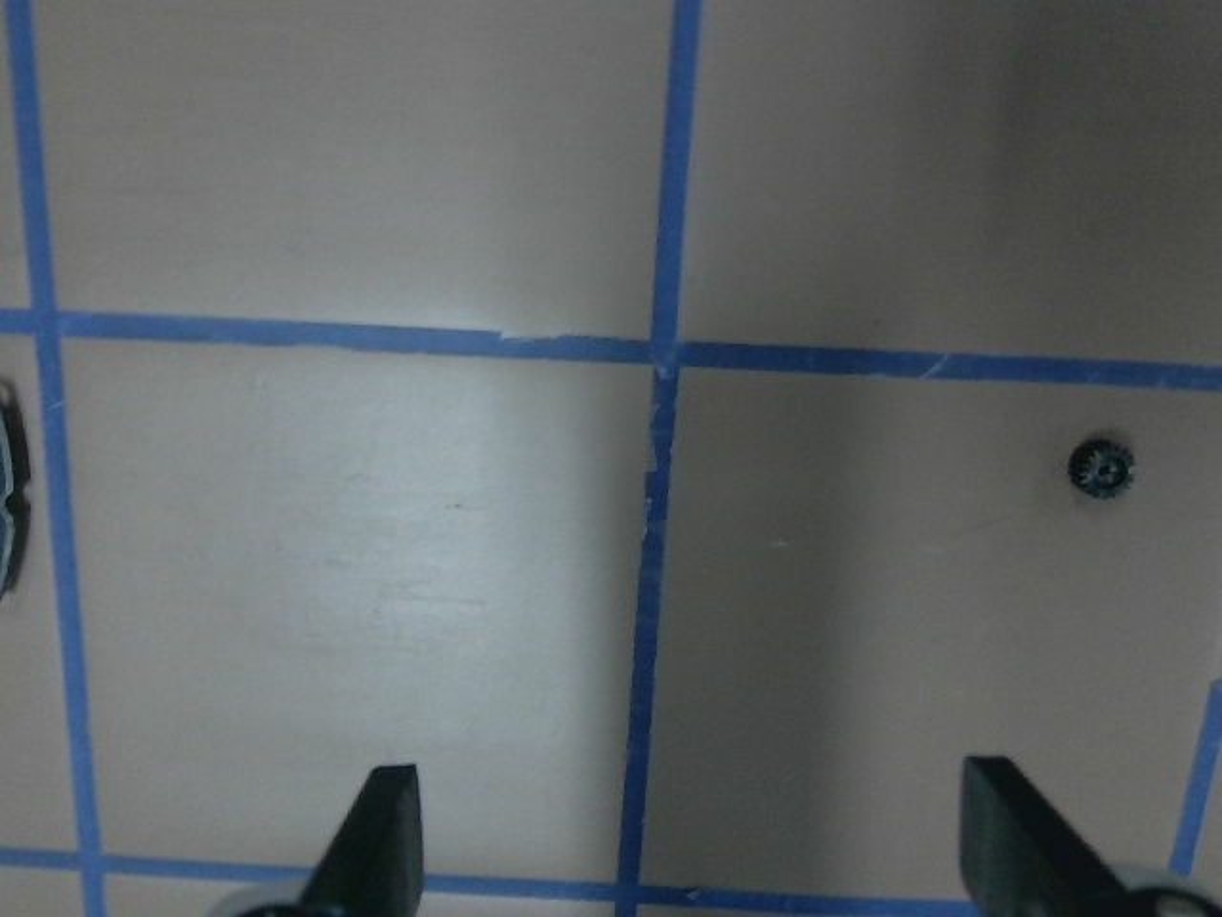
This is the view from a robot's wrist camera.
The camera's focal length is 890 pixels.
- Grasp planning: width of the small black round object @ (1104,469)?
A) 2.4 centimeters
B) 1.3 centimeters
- A
